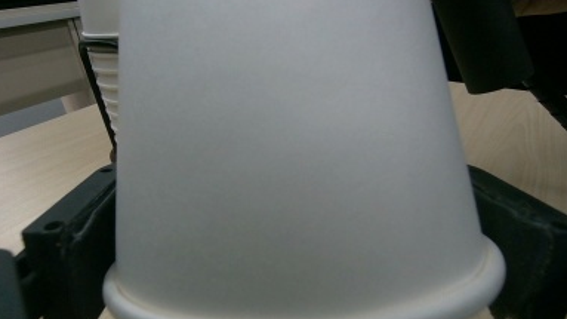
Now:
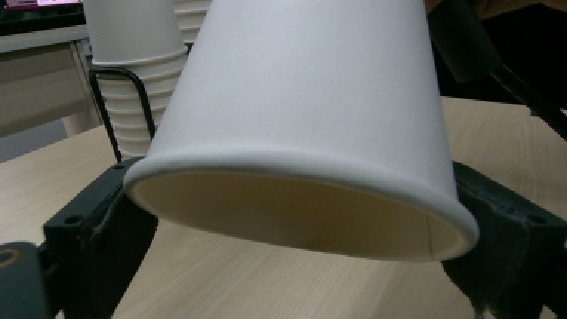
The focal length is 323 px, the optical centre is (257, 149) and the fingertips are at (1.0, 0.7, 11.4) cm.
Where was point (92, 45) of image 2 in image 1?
[82, 16]
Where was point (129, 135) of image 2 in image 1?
[121, 112]
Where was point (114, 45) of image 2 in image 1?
[106, 16]
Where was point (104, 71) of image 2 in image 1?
[94, 44]
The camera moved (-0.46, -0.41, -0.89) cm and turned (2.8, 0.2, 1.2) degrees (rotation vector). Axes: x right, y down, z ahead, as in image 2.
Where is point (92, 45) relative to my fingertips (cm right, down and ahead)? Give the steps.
Same point in image 1: (82, 16)
Lens distortion: small
With the camera's turn undone = (82, 16) rotated by (-2.8, -0.2, -1.2) degrees = (81, 37)
Parallax in x = 81 − 92 = -11 px
Pixels from centre = 81 − 257 = -176 px
Depth = (focal length × move right − pixels from centre × move ahead) / parallax = (323 × (-0.46) − (-176) × (-0.89)) / (-11) = (-148.58 − 156.64) / (-11) = -305.22 / (-11) = 27.7 cm
Right of the camera ≈ -14.3 cm
Down from the camera ≈ -9.0 cm
Offset = (right, down, depth) − fingertips = (-14.3, -9.0, 27.7) − (1.0, 0.7, 11.4) = (-15.3, -9.7, 16.3) cm
Between the fingers? no
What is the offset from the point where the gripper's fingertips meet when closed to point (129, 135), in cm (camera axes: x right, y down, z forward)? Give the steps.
Same point in image 1: (121, 112)
Lens distortion: small
With the camera's turn undone = (121, 112) rotated by (-2.8, -0.2, -1.2) degrees = (120, 131)
Parallax in x = 120 − 129 = -9 px, too small to triangulate
Depth by eye ≈ 29.4 cm
Right of the camera = (x − centre x) × depth / focal length = (129 − 257) × 29.4 / 323 = -11.7 cm
Down from the camera = (y − centre y) × depth / focal length = (135 − 149) × 29.4 / 323 = -1.3 cm
Offset = (right, down, depth) − fingertips = (-11.7, -1.3, 29.4) − (1.0, 0.7, 11.4) = (-12.7, -2.0, 18.0) cm
Between the fingers? no
